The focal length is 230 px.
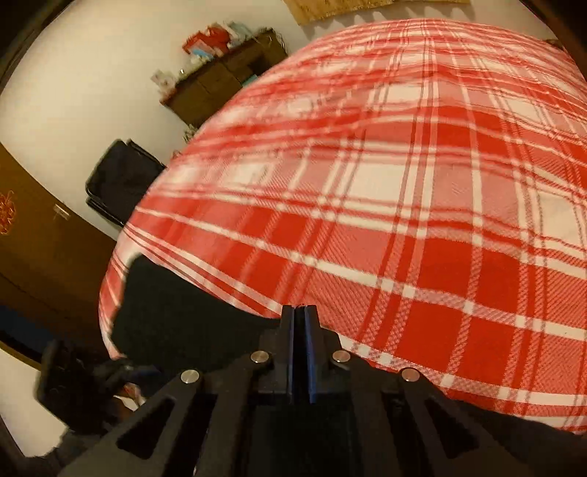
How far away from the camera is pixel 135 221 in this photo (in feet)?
1.265

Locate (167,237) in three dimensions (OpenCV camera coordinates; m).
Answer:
(-0.176, -0.020, 0.275)

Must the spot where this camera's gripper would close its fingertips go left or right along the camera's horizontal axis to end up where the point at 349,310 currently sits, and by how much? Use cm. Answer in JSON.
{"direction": "right", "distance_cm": 3.2}

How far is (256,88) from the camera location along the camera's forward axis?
1.378ft

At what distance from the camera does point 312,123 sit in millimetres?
253

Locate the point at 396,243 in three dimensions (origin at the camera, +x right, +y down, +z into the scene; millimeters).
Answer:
(66, -6, 137)

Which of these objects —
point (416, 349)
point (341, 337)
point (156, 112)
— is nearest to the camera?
point (416, 349)

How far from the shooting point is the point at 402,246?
0.439ft

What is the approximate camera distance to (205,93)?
1.205 meters

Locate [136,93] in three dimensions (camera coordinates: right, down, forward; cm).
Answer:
(-129.7, -129.0, 113.3)

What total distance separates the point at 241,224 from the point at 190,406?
0.185m

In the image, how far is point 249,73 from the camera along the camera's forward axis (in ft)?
4.992

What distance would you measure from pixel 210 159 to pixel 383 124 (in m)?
0.268

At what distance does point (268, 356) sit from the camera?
3.10 inches

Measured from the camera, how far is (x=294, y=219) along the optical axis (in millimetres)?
189

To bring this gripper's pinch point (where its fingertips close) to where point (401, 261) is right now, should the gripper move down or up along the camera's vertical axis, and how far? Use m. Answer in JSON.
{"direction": "up", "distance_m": 0.031}

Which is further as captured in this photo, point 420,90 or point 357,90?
point 357,90

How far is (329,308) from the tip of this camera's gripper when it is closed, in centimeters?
2.3

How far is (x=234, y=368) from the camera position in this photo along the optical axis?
7.2 cm

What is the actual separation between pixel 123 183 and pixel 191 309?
1.723 m

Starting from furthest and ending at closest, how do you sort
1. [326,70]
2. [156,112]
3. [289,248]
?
[156,112] > [326,70] > [289,248]

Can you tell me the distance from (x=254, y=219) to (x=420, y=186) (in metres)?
0.151

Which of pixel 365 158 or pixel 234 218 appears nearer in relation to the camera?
pixel 365 158

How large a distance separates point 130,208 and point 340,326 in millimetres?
1801

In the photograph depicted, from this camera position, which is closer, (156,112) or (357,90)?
(357,90)

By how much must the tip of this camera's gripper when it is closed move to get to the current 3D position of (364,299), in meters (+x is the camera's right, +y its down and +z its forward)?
(0.041, -0.008, 0.002)

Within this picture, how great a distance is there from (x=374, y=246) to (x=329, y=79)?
348 millimetres
